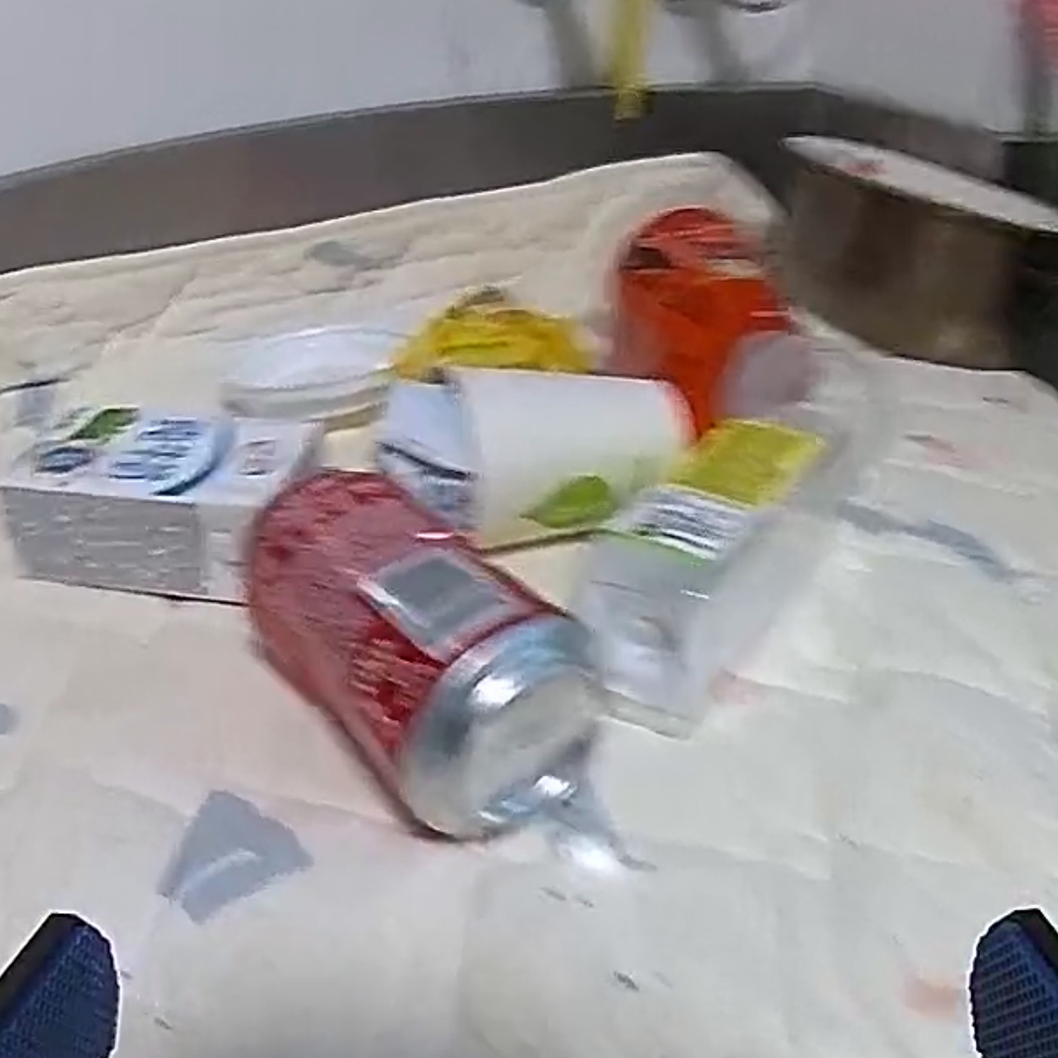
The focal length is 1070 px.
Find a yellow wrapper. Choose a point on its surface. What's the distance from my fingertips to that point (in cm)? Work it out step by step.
Where the fingertips would meet: at (542, 918), depth: about 12.9 cm
Yellow wrapper: at (505, 338), depth: about 43.5 cm
Ahead = object depth - fingertip depth = 43.5 - 12.9 = 30.6 cm
Right of the fingertips: about -1.3 cm
Down from the fingertips: about -15.5 cm
Distance = sqrt(ahead^2 + right^2 + down^2) = sqrt(30.6^2 + (-1.3)^2 + (-15.5)^2) = 34.3 cm
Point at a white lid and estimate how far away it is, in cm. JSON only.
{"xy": [314, 373], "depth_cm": 50.8}
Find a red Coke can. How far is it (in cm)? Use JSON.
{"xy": [418, 642], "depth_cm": 25.5}
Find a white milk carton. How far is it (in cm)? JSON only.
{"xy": [148, 477], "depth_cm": 35.1}
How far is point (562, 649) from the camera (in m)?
0.260
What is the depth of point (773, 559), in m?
0.339
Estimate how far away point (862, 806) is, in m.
0.296
